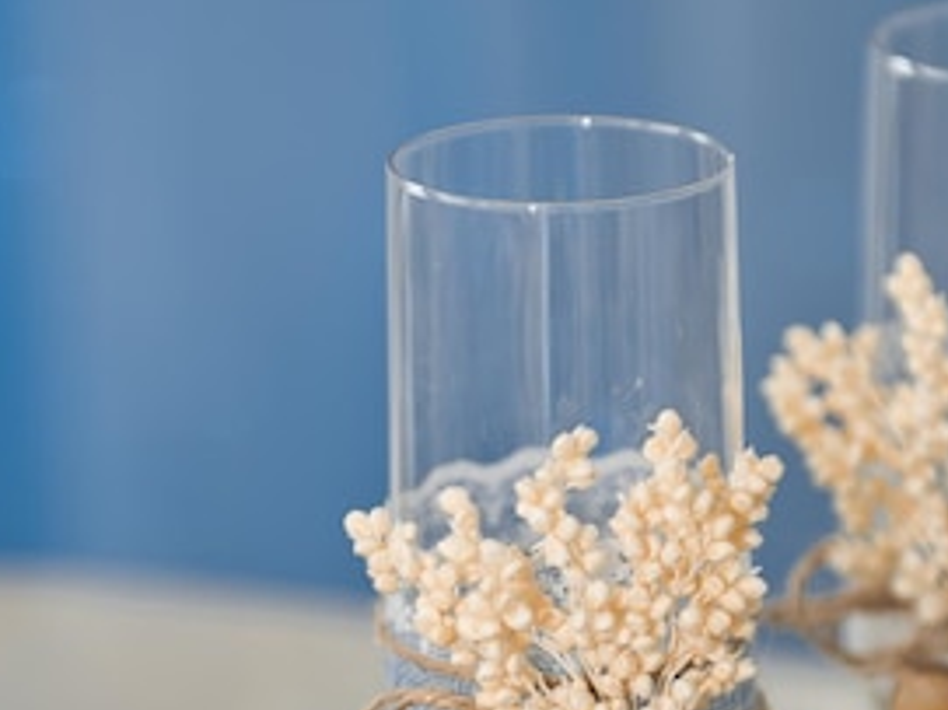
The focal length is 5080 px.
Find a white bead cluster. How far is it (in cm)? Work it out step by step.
Position in the image: (592, 610)
Opposite edges: (442, 662), (757, 543)
Size in the image = √((757 − 442)² + (662 − 543)²) = 337 px
Real size ≈ 4.8 cm
Distance from the camera = focal length × real size ÷ size in the image = 5080 × 4.8 ÷ 337 = 72.4 cm
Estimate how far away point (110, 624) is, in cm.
108.8
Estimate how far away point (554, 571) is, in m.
0.728
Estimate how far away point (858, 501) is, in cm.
81.2
